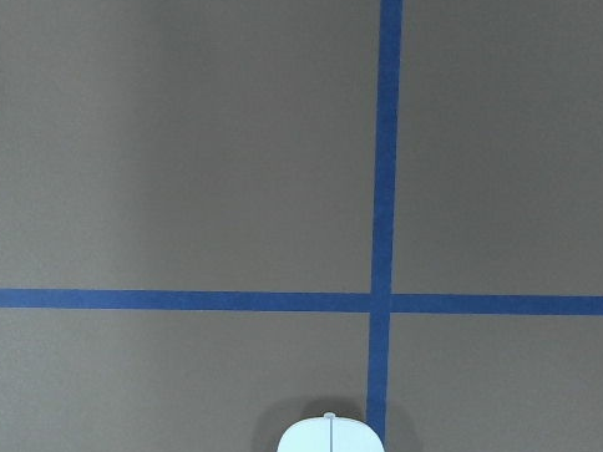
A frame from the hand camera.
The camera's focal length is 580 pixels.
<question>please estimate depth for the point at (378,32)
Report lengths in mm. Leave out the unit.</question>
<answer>262</answer>
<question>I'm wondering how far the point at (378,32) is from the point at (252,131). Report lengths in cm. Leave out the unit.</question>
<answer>7.3</answer>
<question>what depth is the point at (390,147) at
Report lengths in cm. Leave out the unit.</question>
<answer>27.3</answer>
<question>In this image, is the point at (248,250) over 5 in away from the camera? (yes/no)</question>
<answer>yes</answer>
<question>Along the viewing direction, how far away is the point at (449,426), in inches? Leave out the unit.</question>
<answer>11.8</answer>
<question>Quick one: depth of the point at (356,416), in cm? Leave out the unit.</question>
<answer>29.9</answer>
